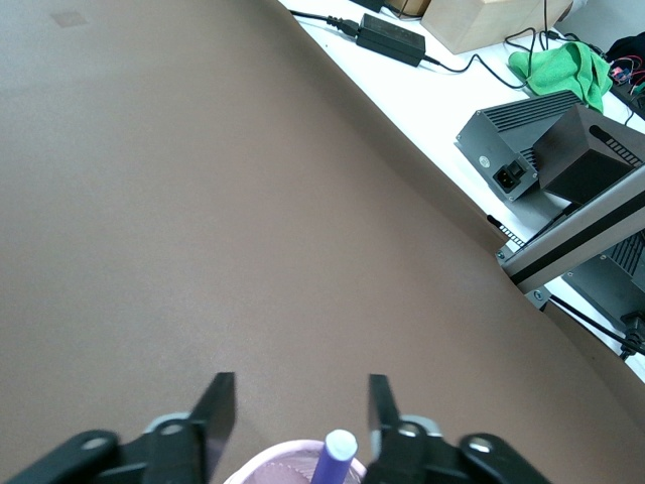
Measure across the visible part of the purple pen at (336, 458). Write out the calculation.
Actual size ≈ 1.2 cm
Edge pixels: (321, 454), (349, 463)
Size in pixels = sqrt((349 - 321)^2 + (463 - 454)^2) = 29 px
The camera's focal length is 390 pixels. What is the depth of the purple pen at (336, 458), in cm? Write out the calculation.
Depth = focal length * actual size / size in pixels = 390 * 1.2 / 29 = 16.1 cm
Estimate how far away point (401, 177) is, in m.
0.453
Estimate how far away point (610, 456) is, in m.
0.344
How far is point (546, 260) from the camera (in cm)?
37.2
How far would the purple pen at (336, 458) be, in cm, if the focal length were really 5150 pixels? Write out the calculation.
Depth = focal length * actual size / size in pixels = 5150 * 1.2 / 29 = 213.1 cm
